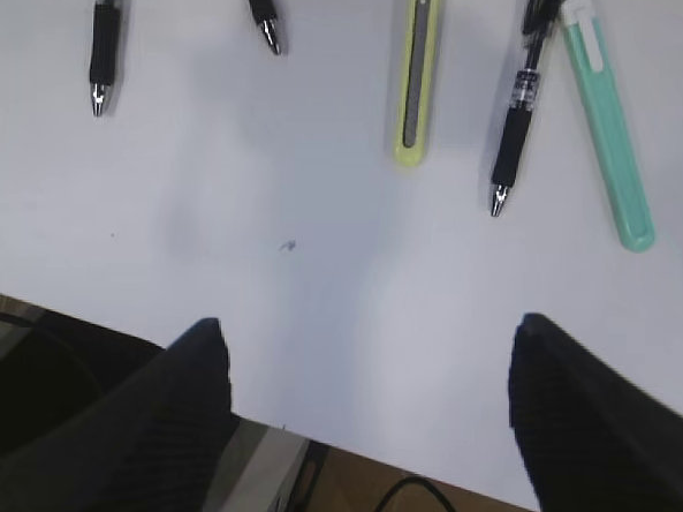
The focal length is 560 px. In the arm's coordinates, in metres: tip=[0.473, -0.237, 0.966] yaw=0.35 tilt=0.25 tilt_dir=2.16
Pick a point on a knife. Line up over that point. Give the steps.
Knife: at (417, 62)
Going straight down, the gripper lands at: (378, 200)
Error right in the picture ≈ 0.018 m
Error up in the picture ≈ 0.068 m
Picture right, in the arm's axes = (cos(yaw), sin(yaw)) = (cos(0.35), sin(0.35)) = (0.939, 0.343)
Picture up, in the arm's axes = (-sin(yaw), cos(yaw)) = (-0.343, 0.939)
Move = error right × picture right + error up × picture up = 0.018 × (0.939, 0.343) + 0.068 × (-0.343, 0.939) = (-0.006, 0.070) m
Target = tip + move = (0.473, -0.237) + (-0.006, 0.070) = (0.467, -0.167) m
Distance to move = √((-0.006)² + 0.070²) = 0.070 m
Lined up before moving (within 0.02 m)? 0.070 ≥ 0.02, so no
